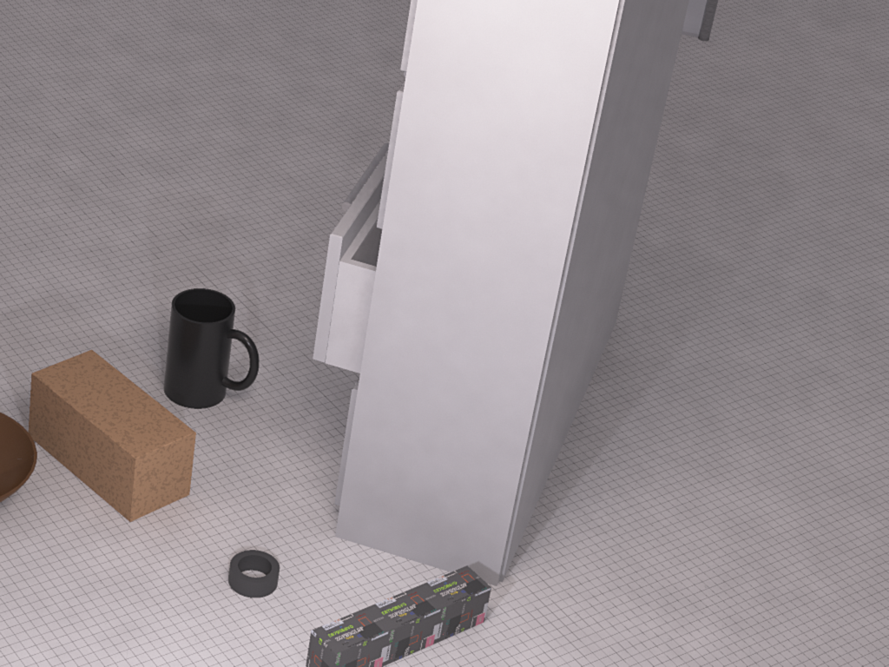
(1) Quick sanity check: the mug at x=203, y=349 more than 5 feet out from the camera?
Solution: yes
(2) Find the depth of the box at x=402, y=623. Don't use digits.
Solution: seven feet
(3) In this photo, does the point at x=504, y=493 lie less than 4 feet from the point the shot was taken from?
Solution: no
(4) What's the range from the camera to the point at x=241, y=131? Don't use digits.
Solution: nine feet
